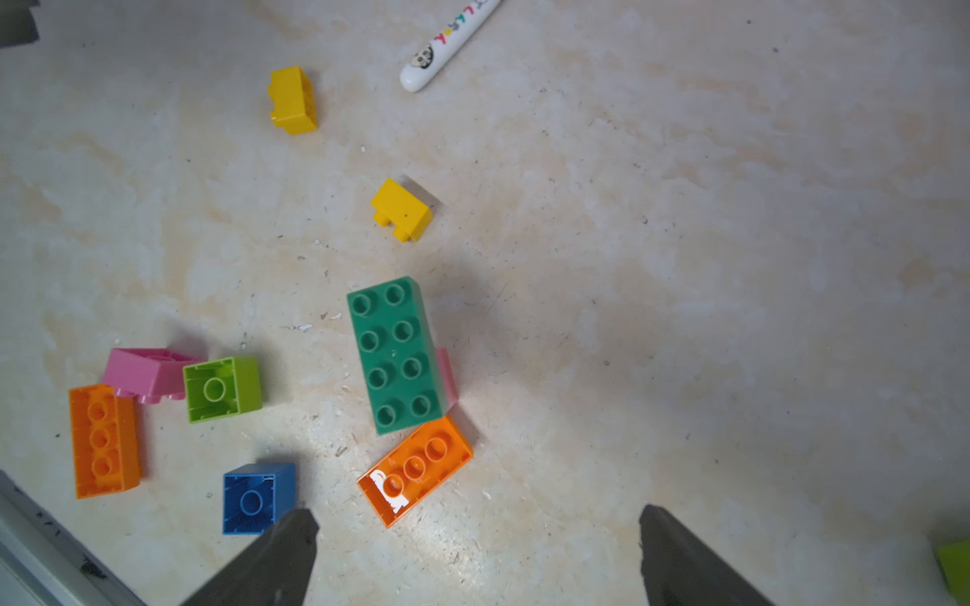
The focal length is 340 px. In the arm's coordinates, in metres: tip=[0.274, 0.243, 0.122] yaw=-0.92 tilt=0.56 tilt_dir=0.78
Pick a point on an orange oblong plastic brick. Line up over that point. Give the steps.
Orange oblong plastic brick: pixel (432, 453)
Where the gripper would land: (494, 429)
Error right in the image ~ -0.035 m
Error up in the image ~ -0.012 m
Image right, in the arm's axes = (cos(yaw), sin(yaw)) = (cos(-0.92), sin(-0.92)) = (0.606, -0.796)
Image up, in the arm's axes = (-sin(yaw), cos(yaw)) = (0.796, 0.606)
Move = error right * image right + error up * image up = -0.035 * (0.606, -0.796) + (-0.012) * (0.796, 0.606) = (-0.031, 0.021) m
New position = tip + move = (0.274, 0.243) + (-0.031, 0.021) = (0.243, 0.264) m
Length of the move = sqrt((-0.031)**2 + 0.021**2) = 0.037 m
Already lined up (within 0.02 m)? 0.037 >= 0.02, so no
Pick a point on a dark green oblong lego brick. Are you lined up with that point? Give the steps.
Dark green oblong lego brick: pixel (392, 333)
Where the gripper would land: (494, 429)
Error right in the image ~ -0.046 m
Error up in the image ~ 0.050 m
Image right, in the arm's axes = (cos(yaw), sin(yaw)) = (cos(-0.92), sin(-0.92)) = (0.606, -0.796)
Image up, in the arm's axes = (-sin(yaw), cos(yaw)) = (0.796, 0.606)
Move = error right * image right + error up * image up = -0.046 * (0.606, -0.796) + 0.050 * (0.796, 0.606) = (0.012, 0.067) m
New position = tip + move = (0.274, 0.243) + (0.012, 0.067) = (0.286, 0.310) m
Length of the move = sqrt(0.012**2 + 0.067**2) = 0.068 m
Lined up (within 0.02 m)? 0.068 >= 0.02, so no
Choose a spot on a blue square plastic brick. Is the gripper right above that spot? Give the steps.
Blue square plastic brick: pixel (260, 485)
Where the gripper would land: (494, 429)
Error right in the image ~ -0.138 m
Error up in the image ~ -0.032 m
Image right, in the arm's axes = (cos(yaw), sin(yaw)) = (cos(-0.92), sin(-0.92)) = (0.606, -0.796)
Image up, in the arm's axes = (-sin(yaw), cos(yaw)) = (0.796, 0.606)
Move = error right * image right + error up * image up = -0.138 * (0.606, -0.796) + (-0.032) * (0.796, 0.606) = (-0.109, 0.090) m
New position = tip + move = (0.274, 0.243) + (-0.109, 0.090) = (0.165, 0.333) m
Length of the move = sqrt((-0.109)**2 + 0.090**2) = 0.141 m
Lined up (within 0.02 m)? 0.141 >= 0.02, so no
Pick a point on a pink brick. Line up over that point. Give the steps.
Pink brick: pixel (143, 373)
Where the gripper would land: (494, 429)
Error right in the image ~ -0.197 m
Error up in the image ~ 0.030 m
Image right, in the arm's axes = (cos(yaw), sin(yaw)) = (cos(-0.92), sin(-0.92)) = (0.606, -0.796)
Image up, in the arm's axes = (-sin(yaw), cos(yaw)) = (0.796, 0.606)
Move = error right * image right + error up * image up = -0.197 * (0.606, -0.796) + 0.030 * (0.796, 0.606) = (-0.096, 0.175) m
New position = tip + move = (0.274, 0.243) + (-0.096, 0.175) = (0.178, 0.418) m
Length of the move = sqrt((-0.096)**2 + 0.175**2) = 0.200 m
Already lined up (within 0.02 m)? 0.200 >= 0.02, so no
